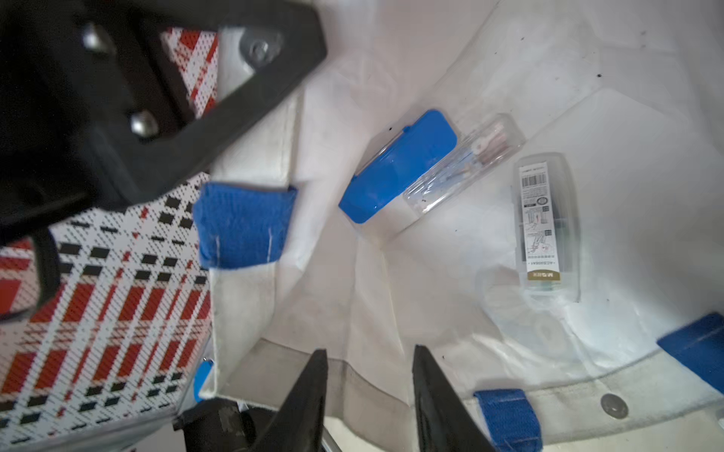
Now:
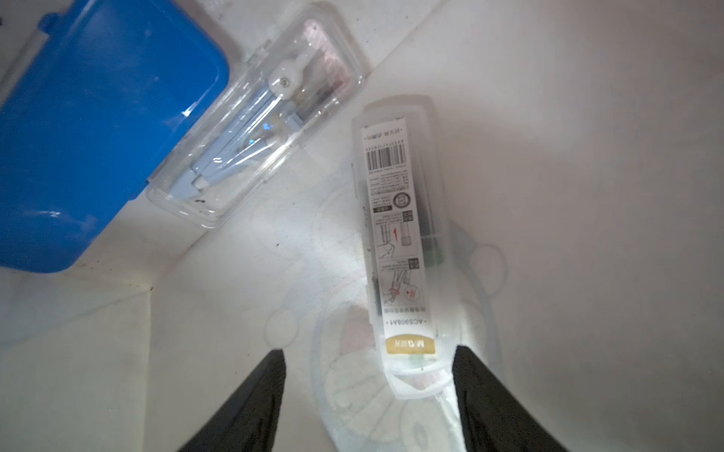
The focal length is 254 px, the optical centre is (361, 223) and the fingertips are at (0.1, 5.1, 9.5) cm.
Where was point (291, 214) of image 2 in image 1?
[467, 214]
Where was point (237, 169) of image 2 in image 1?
[444, 187]
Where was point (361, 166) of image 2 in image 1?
[517, 185]
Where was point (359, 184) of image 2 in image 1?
[515, 195]
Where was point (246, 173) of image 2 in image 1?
[448, 190]
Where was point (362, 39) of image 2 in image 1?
[522, 127]
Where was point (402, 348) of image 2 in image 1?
[538, 277]
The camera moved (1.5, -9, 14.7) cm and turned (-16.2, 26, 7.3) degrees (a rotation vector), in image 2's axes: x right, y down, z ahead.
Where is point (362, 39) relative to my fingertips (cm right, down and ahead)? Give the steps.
Same point in image 1: (522, 127)
Lens distortion: small, but non-square pixels can throw off triangulation
Depth by eye ≈ 12.4 cm
Right of the camera ≈ 0.0 cm
Down from the camera ≈ -8.4 cm
Offset = (right, down, depth) - fingertips = (0.0, -8.4, 12.4) - (0.1, 5.1, 9.5) = (-0.1, -13.5, 2.9) cm
Would the fingertips close on that exact spot? no
